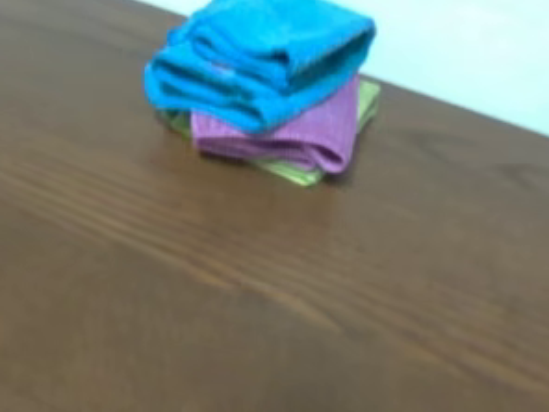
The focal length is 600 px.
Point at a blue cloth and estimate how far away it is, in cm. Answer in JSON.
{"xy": [269, 49], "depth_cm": 38.3}
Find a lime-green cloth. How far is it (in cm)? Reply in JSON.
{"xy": [282, 167], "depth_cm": 42.1}
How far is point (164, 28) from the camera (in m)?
0.579
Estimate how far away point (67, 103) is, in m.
0.442
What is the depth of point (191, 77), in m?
0.384
